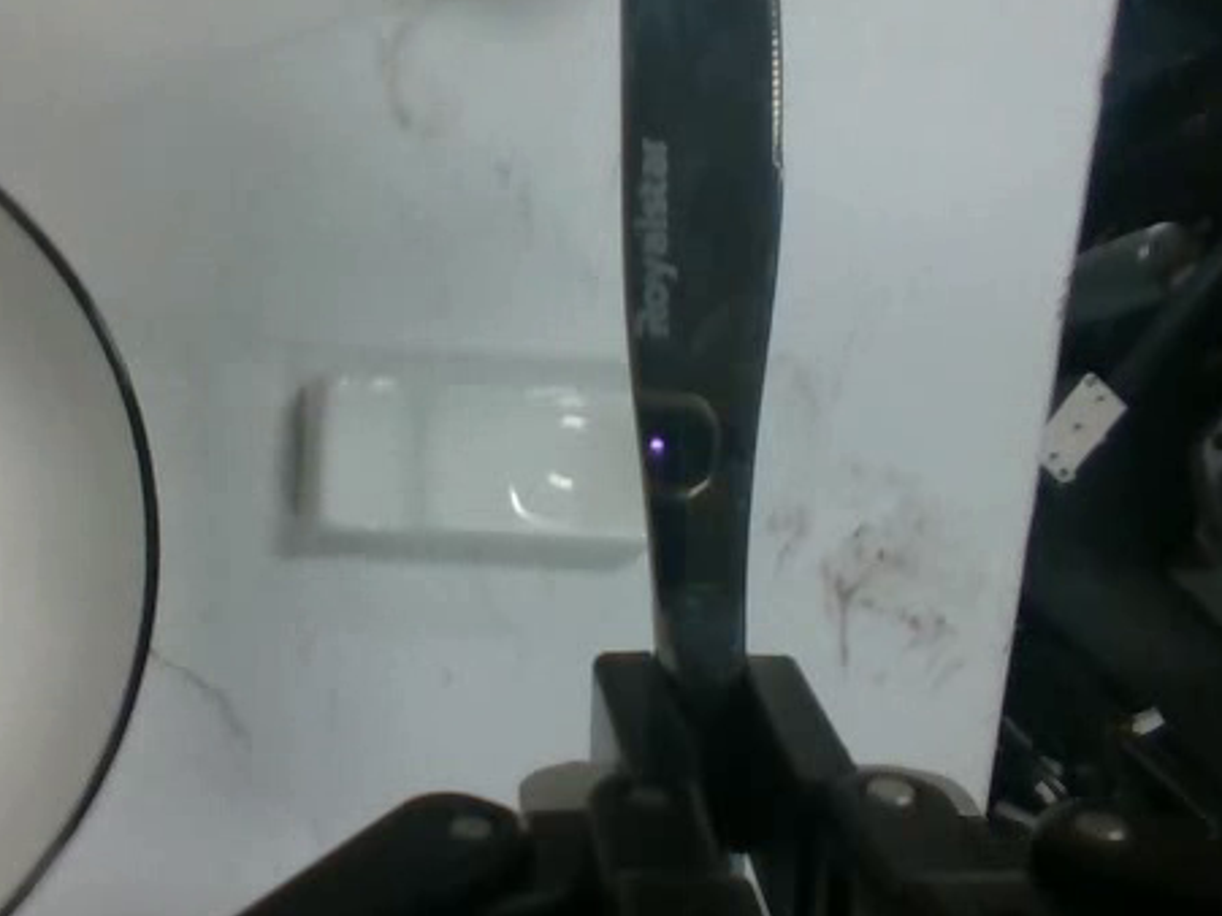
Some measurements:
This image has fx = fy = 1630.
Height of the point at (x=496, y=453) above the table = 1.5 cm
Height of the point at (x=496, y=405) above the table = 1.5 cm
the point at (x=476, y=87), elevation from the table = 0.0 cm
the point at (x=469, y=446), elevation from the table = 1.5 cm
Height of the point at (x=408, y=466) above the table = 1.5 cm
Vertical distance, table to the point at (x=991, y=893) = 21.1 cm
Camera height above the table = 31.8 cm
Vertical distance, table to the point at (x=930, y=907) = 21.1 cm
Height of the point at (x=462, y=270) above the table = 0.0 cm
